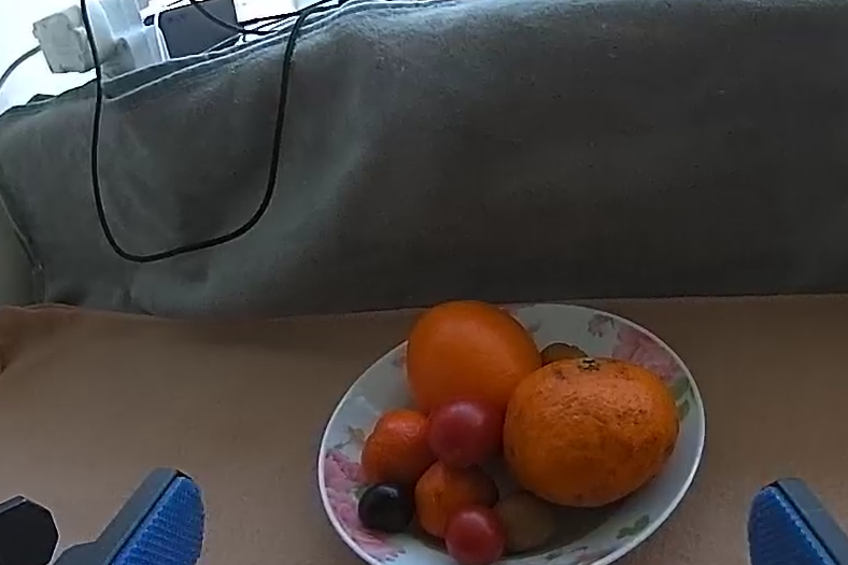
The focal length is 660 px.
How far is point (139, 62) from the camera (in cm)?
40.1
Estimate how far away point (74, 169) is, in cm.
43.5
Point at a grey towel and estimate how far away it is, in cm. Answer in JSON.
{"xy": [775, 128], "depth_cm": 29.2}
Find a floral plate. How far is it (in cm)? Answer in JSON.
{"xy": [589, 536], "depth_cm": 25.0}
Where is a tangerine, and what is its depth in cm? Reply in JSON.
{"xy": [476, 352], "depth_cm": 29.8}
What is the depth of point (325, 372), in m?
0.400
